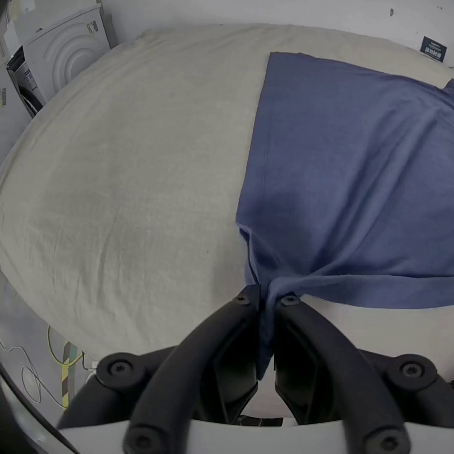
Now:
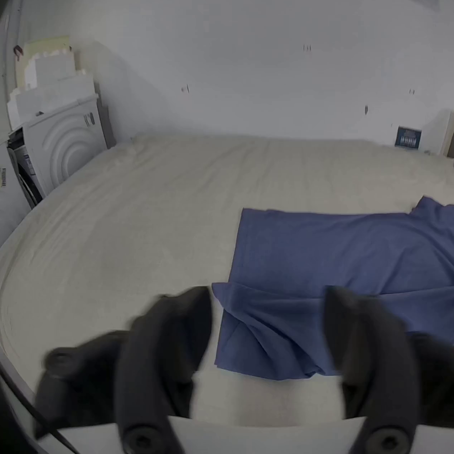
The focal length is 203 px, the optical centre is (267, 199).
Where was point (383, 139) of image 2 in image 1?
[408, 43]
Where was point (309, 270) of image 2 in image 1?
[347, 95]
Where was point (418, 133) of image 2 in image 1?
[443, 48]
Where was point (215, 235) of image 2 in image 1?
[240, 68]
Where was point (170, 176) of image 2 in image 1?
[185, 45]
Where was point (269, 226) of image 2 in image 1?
[300, 64]
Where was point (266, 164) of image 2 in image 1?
[289, 35]
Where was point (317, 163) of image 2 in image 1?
[342, 40]
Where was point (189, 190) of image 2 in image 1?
[208, 48]
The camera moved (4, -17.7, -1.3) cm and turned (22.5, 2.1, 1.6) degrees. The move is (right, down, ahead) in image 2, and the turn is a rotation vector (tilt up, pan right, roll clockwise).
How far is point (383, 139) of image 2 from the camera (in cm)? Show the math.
Match in image 1: (408, 43)
Lens distortion: too large to triangulate
Depth: about 101.3 cm
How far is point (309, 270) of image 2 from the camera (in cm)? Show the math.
Match in image 1: (347, 95)
Lens distortion: too large to triangulate
Depth: about 34.3 cm
